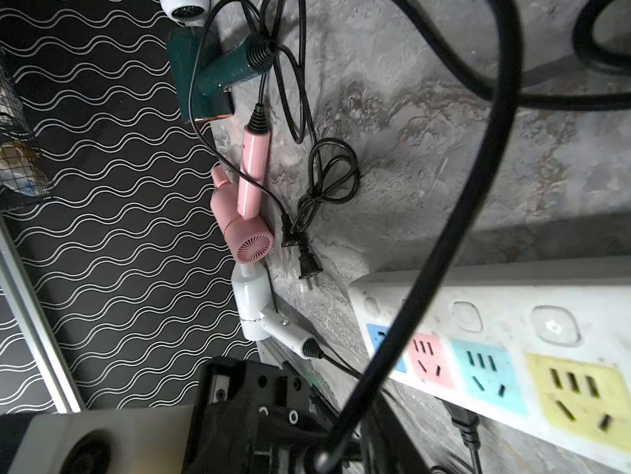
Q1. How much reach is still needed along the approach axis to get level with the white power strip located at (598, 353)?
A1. 2.3 cm

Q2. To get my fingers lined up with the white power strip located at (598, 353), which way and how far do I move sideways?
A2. right by 11.1 cm

